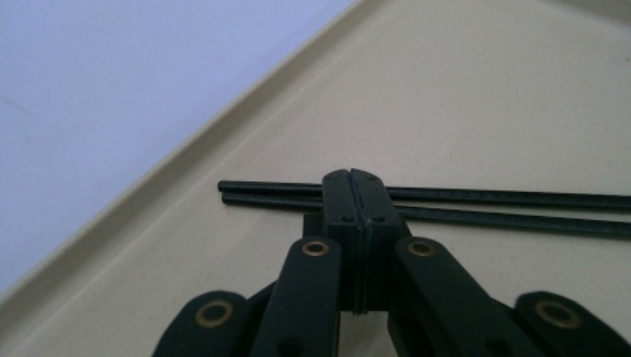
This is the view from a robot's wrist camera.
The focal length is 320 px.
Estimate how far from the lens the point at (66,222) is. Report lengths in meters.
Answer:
0.122
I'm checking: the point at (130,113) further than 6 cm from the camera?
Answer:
Yes.
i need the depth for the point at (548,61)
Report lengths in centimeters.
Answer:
14.5
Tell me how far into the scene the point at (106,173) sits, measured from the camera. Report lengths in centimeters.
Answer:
13.1
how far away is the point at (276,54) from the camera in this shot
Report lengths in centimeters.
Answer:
16.0
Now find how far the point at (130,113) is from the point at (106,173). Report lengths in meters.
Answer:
0.031
